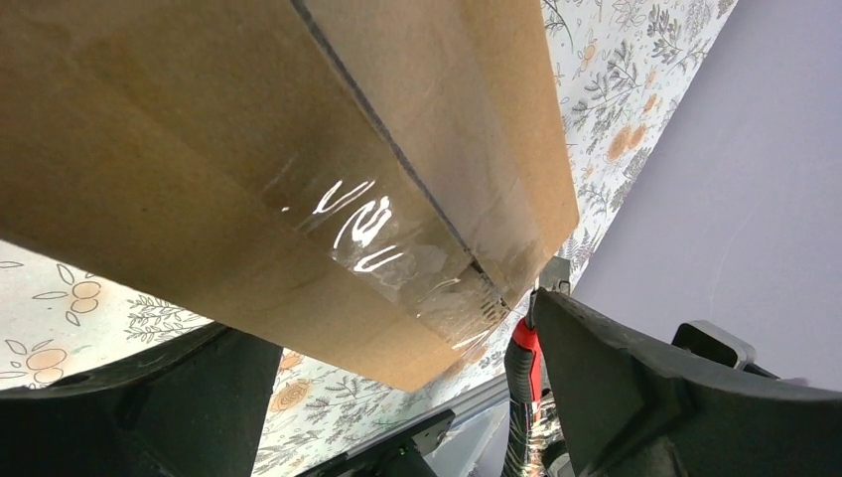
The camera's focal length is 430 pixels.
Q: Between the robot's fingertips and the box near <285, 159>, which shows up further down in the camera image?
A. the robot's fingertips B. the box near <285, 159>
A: A
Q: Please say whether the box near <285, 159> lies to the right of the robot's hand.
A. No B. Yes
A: A
